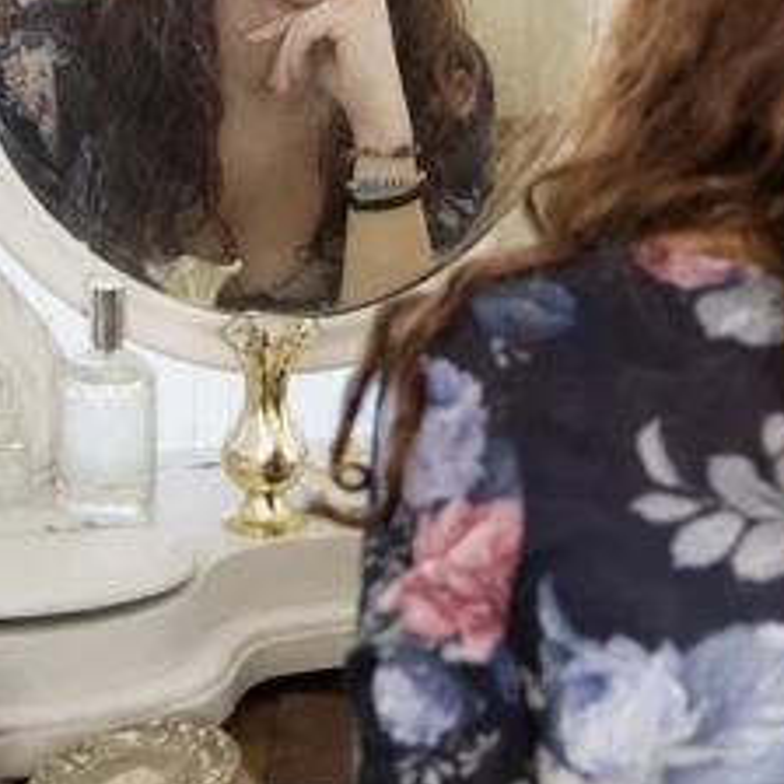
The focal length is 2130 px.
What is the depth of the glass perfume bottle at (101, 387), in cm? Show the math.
Endpoints: (107, 281), (107, 523)
Real size ~ 13.3 cm
Apparent size = 523 - 281 = 242 px
Depth = focal length * real size / apparent size = 2130 * 13.3 / 242 = 117.1 cm
